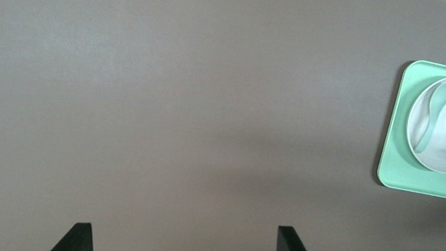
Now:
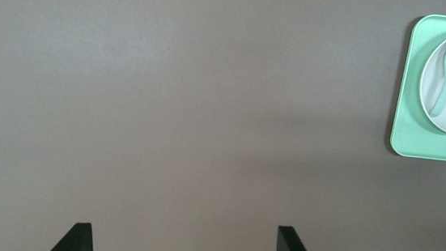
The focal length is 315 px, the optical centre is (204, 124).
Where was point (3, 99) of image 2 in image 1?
[6, 101]
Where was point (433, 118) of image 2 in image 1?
[417, 154]
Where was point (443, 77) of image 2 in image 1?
[427, 117]
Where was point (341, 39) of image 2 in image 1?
[339, 73]
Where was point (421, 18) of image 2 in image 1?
[411, 62]
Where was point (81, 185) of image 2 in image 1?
[76, 192]
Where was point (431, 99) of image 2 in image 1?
[416, 136]
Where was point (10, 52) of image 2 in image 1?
[20, 54]
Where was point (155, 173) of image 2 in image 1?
[152, 186]
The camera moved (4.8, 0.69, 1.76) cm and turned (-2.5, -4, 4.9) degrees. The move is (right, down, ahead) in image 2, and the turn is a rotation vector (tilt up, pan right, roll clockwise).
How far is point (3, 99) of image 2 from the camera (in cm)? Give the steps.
Same point in image 1: (6, 101)
Lens distortion: small
Corrected for the turn = (6, 101) rotated by (2.5, 4, -4.9) degrees = (33, 104)
Disparity in x = 33 - 3 = 30 px
Pixels from centre = 33 - 204 = -171 px
Depth = (focal length * move right - pixels from centre * move ahead) / disparity = (315 * 4.8 - (-171) * 1.76) / 30 = (1512 - (-300.96)) / 30 = 1812.96 / 30 = 60.4 cm
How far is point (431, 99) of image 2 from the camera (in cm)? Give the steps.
Same point in image 1: (416, 136)
Lens distortion: small
Corrected for the turn = (416, 136) rotated by (2.5, 4, -4.9) degrees = (449, 102)
Disparity in x = 449 - 431 = 18 px
Pixels from centre = 449 - 204 = 245 px
Depth = (focal length * move right - pixels from centre * move ahead) / disparity = (315 * 4.8 - 245 * 1.76) / 18 = (1512 - 431.2) / 18 = 1080.8 / 18 = 60.0 cm
